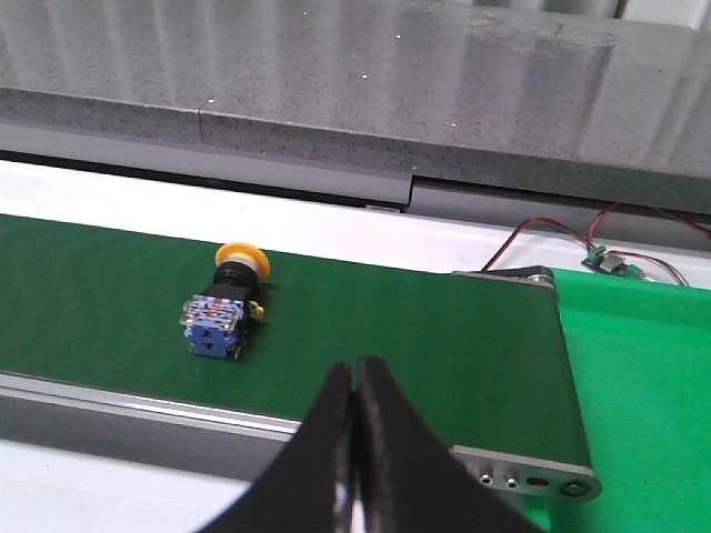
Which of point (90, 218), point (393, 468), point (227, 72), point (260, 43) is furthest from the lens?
point (260, 43)

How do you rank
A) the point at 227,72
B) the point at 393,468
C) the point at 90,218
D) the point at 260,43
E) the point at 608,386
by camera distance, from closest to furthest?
the point at 393,468
the point at 608,386
the point at 90,218
the point at 227,72
the point at 260,43

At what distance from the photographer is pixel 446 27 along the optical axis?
2.920ft

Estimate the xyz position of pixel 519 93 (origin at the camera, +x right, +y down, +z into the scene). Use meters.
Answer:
(0.203, -0.194, 0.669)

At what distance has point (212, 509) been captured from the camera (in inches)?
13.33

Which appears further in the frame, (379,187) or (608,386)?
(379,187)

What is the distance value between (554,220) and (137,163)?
18.40 inches

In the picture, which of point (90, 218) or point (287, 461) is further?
point (90, 218)

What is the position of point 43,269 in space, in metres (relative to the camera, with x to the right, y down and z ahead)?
(-0.223, 0.011, 0.399)

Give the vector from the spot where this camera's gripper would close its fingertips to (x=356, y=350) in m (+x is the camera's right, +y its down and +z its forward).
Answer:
(0.000, 0.031, 0.238)

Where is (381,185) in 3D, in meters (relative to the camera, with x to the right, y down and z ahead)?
(0.033, -0.075, 0.603)

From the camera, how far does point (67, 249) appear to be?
42.0 centimetres

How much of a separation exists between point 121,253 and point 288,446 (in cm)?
37.8

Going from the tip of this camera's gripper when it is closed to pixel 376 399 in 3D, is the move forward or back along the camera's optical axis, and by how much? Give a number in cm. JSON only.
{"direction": "back", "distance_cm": 2.4}

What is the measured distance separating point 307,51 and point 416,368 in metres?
0.54

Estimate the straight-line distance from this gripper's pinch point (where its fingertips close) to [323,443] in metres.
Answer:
0.04

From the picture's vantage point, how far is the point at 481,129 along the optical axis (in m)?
0.58

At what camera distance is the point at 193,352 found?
1.128 ft

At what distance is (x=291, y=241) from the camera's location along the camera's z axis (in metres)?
0.56

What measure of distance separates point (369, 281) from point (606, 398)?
0.657 feet

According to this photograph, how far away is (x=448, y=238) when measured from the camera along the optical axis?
57.9cm

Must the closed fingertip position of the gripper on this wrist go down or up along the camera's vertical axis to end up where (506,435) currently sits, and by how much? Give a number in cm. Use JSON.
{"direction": "down", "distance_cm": 7.0}

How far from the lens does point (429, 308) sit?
0.39 meters

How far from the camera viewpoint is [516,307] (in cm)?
39.4

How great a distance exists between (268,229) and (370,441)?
0.50m

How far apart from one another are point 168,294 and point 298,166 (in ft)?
0.85

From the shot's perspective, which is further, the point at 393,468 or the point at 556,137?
the point at 556,137
